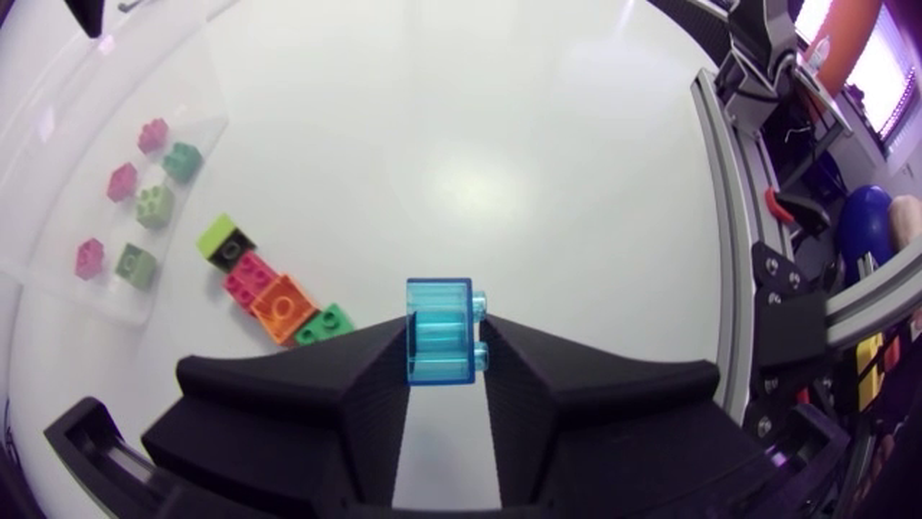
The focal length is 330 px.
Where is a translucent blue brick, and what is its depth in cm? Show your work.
Position in the image: (438, 332)
Endpoints: (443, 278), (443, 385)
Size in pixels = 385 - 278 = 107 px
Actual size ≈ 3.3 cm
Depth = focal length × actual size / size in pixels = 330 × 3.3 / 107 = 10.2 cm
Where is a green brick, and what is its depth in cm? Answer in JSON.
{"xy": [324, 325], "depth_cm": 16.3}
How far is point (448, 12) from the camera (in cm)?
37.0
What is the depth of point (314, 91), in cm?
28.6
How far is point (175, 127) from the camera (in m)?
0.19
